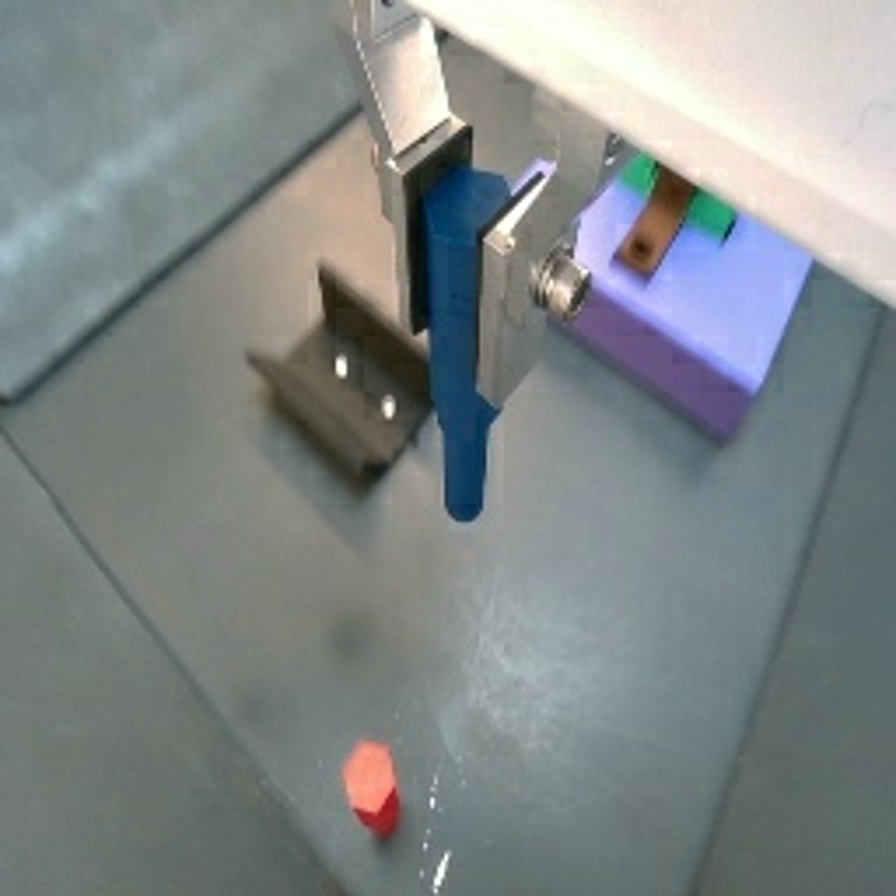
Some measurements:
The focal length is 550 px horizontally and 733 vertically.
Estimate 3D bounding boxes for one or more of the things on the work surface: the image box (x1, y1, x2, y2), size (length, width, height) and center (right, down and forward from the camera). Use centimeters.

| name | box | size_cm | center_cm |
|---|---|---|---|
| red hexagonal peg | [343, 742, 399, 836] | [2.4, 2.2, 10.0] | [-3.5, 13.5, 27.6] |
| purple box | [564, 182, 812, 441] | [16.6, 13.6, 5.4] | [19.1, -9.7, 46.6] |
| dark metal bracket | [248, 266, 430, 476] | [11.8, 9.0, 4.2] | [-8.2, -3.8, 42.5] |

